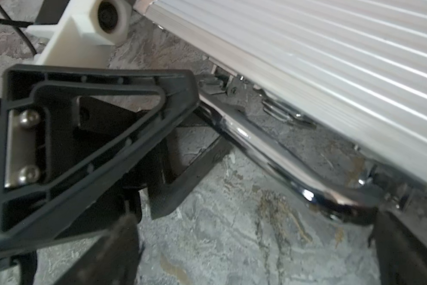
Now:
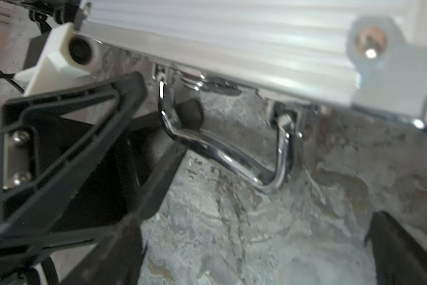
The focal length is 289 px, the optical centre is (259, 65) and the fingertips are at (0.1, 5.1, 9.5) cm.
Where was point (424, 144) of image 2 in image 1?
out of view
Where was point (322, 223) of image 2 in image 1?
out of view
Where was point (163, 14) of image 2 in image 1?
[260, 34]
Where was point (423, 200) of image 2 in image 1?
out of view
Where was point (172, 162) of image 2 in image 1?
[206, 168]
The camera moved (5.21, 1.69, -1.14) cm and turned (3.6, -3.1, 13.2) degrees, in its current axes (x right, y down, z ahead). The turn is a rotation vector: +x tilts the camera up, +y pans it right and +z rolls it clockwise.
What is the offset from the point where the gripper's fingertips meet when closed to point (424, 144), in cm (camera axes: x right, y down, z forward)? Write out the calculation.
Match in image 1: out of view, so can't triangulate
Estimated depth ~ 10.9 cm
Right of the camera ~ 6.2 cm
Down from the camera ~ 2.8 cm
Offset = (right, down, depth) - fingertips = (6.2, 2.8, 10.9) - (0.1, 5.1, 9.5) = (6.1, -2.3, 1.4) cm
Between the fingers? no
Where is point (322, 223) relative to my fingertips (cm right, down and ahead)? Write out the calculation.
Match in image 1: out of view, so can't triangulate
Estimated depth ~ 12.8 cm
Right of the camera ~ 2.8 cm
Down from the camera ~ 6.5 cm
Offset = (right, down, depth) - fingertips = (2.8, 6.5, 12.8) - (0.1, 5.1, 9.5) = (2.7, 1.4, 3.3) cm
Between the fingers? no
